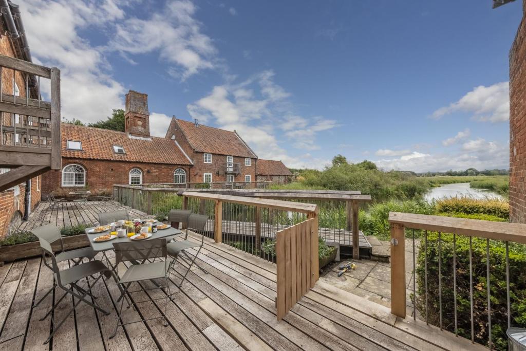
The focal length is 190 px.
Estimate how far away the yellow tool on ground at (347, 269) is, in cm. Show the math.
Endpoints: (337, 274), (356, 265)
Actual size: about 44.8 cm
Apparent size = sqrt((356 - 337)^2 + (274 - 265)^2) = 21 px
Depth = focal length * actual size / apparent size = 190 * 44.8 / 21 = 405.3 cm
